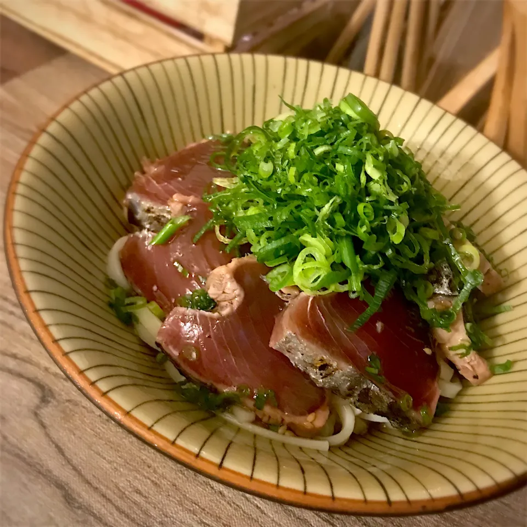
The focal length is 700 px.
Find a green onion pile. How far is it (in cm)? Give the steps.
Location: (339, 210)
Edges: (214, 155), (480, 282)
Size in the image = sqrt((480 - 214)^2 + (282 - 155)^2) = 295 px
Actual size ≈ 9.5 cm
Distance = focal length * actual size / size in the image = 700 * 9.5 / 295 = 22.5 cm
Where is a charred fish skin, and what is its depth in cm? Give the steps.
Location: (346, 383)
Edges: (279, 341), (420, 427)
Size in the image = sqrt((420 - 279)^2 + (427 - 341)^2) = 165 px
Actual size ≈ 5.1 cm
Distance = focal length * actual size / size in the image = 700 * 5.1 / 165 = 21.6 cm
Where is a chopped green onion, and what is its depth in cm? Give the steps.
Location: (169, 230)
Edges: (151, 245), (189, 216)
Size in the image = sqrt((189 - 151)^2 + (245 - 216)^2) = 48 px
Actual size ≈ 1.6 cm
Distance = focal length * actual size / size in the image = 700 * 1.6 / 48 = 23.3 cm
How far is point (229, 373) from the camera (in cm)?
21.9
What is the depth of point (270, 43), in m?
0.331
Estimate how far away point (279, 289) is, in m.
0.224
